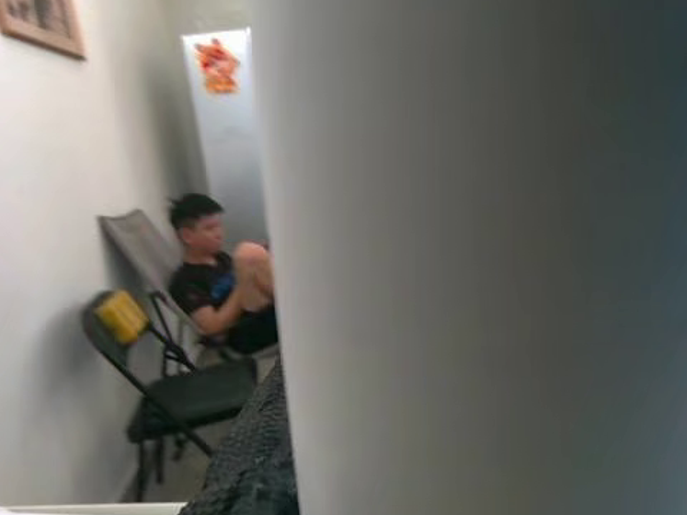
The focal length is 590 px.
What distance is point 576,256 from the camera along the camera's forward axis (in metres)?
0.043

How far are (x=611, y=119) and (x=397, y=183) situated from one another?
16mm

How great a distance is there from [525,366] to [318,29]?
0.031m

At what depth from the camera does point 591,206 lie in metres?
0.041

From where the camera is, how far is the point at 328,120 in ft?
0.152

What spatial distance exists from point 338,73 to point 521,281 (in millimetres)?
21

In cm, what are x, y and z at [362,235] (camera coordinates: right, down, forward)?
(0.2, -0.2, 4.7)

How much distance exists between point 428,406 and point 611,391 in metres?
0.015

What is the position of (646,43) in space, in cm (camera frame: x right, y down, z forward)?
(2.1, -1.5, 3.9)

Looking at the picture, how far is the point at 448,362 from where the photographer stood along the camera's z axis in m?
0.048

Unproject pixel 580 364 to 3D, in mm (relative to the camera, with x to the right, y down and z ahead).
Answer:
(19, 9, 46)

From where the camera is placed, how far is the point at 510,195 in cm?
4.2

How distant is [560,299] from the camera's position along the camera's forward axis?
0.044 meters

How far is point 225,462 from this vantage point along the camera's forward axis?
0.235 feet

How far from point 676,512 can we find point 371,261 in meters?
0.040

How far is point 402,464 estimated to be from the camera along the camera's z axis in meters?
0.053

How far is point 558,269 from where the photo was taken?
0.043 metres
